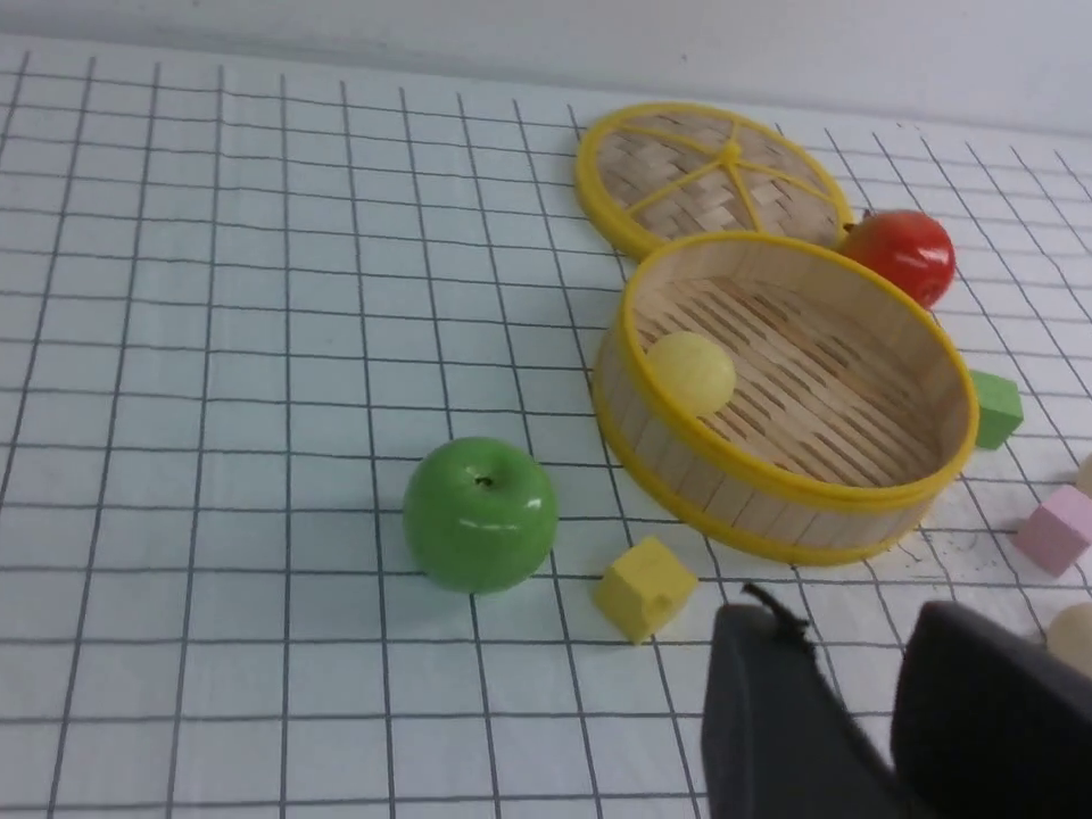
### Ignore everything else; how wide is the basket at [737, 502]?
Maybe 20.9 centimetres.

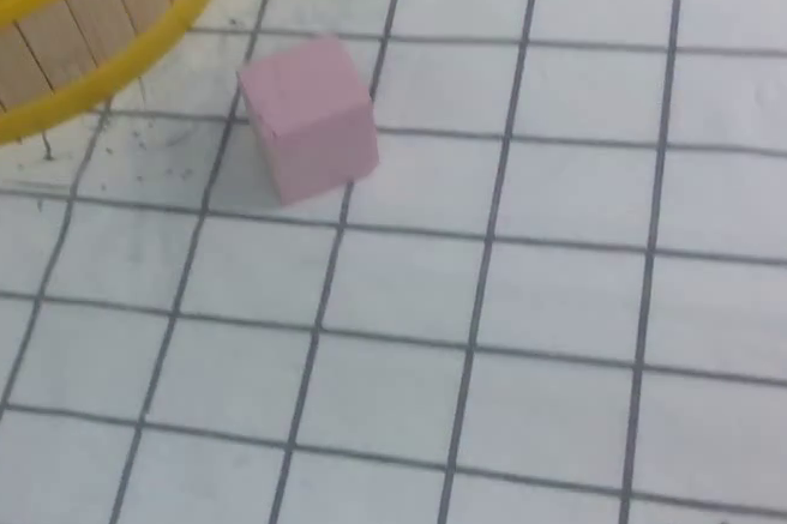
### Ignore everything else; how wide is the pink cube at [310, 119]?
Maybe 3.6 centimetres.

